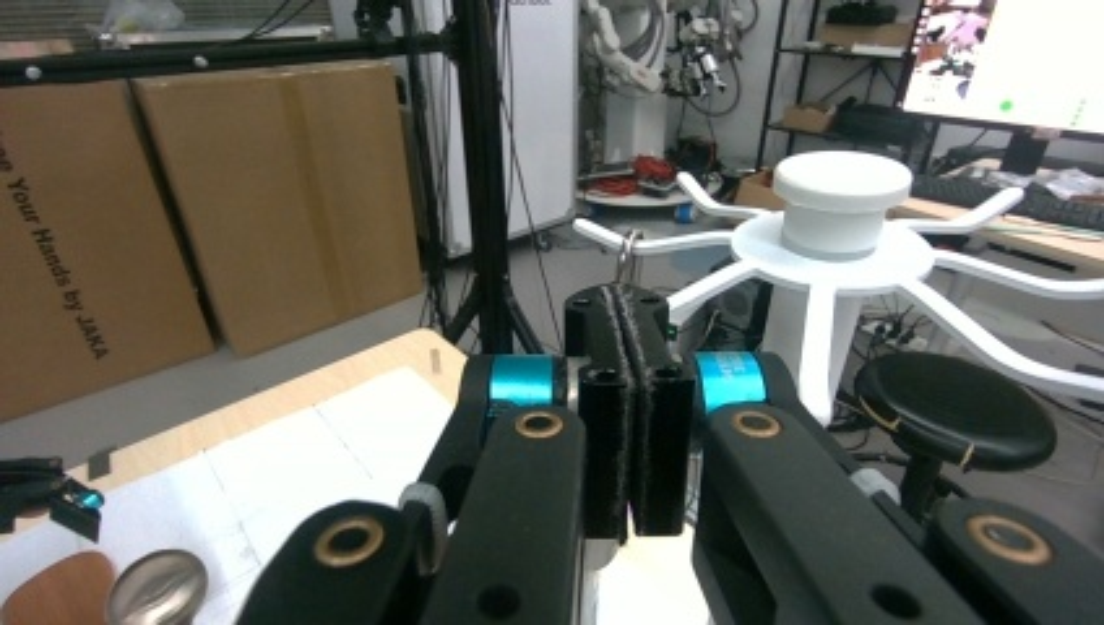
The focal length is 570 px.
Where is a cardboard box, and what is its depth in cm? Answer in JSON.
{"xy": [277, 136], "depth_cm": 179.8}
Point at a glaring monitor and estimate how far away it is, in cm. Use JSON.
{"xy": [1006, 71], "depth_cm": 131.9}
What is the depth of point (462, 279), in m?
2.463
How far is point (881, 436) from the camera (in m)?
1.590
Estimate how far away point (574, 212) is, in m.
2.981
